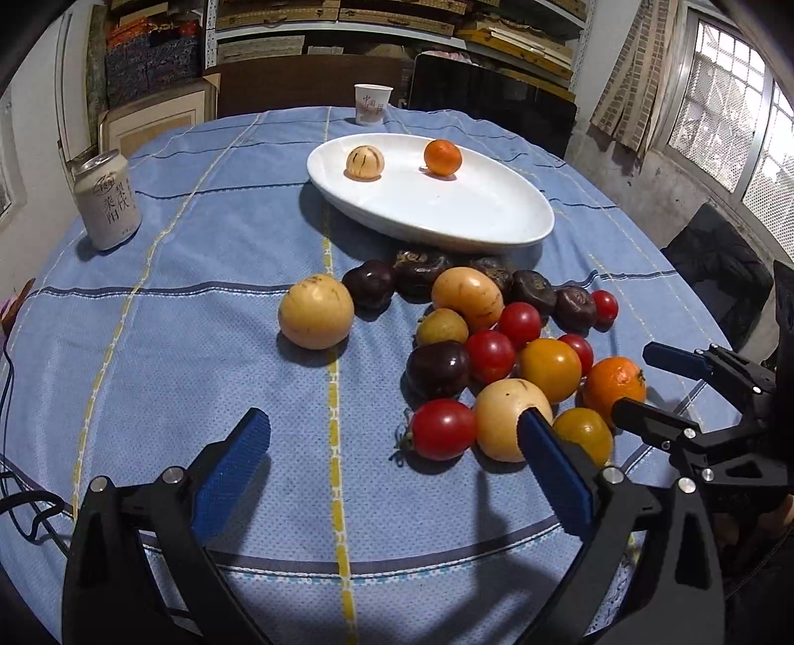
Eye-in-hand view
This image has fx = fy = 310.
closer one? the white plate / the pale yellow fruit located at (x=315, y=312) the pale yellow fruit
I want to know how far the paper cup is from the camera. 44.7 cm
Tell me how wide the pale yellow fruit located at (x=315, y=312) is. 4.0 cm
